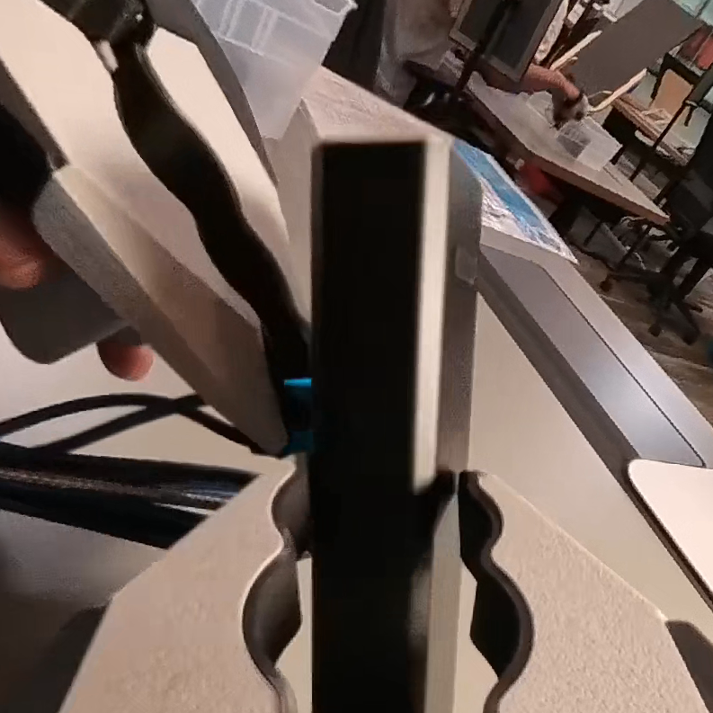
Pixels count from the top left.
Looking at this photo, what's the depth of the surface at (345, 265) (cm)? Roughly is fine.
13

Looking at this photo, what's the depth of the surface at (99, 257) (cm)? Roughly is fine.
15

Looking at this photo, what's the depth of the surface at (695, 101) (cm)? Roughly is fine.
432

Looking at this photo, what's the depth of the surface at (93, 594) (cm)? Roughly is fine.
21

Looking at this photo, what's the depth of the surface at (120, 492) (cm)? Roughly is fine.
17

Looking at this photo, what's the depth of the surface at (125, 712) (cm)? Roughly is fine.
7

